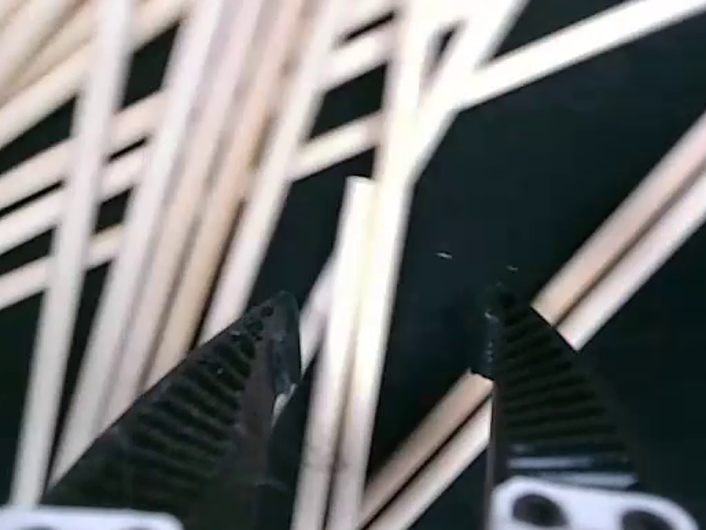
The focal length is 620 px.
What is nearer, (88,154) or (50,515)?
(50,515)

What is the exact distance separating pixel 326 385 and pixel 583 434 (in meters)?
0.06

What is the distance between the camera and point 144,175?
115mm

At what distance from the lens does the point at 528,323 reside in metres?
0.11

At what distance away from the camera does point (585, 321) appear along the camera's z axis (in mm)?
129

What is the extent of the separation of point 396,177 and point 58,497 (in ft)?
0.24

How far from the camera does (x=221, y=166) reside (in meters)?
0.12

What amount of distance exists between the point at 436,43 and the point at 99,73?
0.06 metres

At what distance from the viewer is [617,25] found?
0.350 feet

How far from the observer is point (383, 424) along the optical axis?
0.459 feet

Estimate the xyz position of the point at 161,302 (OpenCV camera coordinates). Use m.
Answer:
(-0.038, 0.008, 0.126)

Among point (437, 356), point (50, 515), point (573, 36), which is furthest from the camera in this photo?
point (437, 356)

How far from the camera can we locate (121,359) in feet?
0.43

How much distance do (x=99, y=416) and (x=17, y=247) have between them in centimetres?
3.9

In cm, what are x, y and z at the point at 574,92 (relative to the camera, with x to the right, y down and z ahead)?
(4.1, -3.2, 11.2)

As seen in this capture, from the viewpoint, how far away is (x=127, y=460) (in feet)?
0.29

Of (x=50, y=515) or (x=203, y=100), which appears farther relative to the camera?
(x=203, y=100)
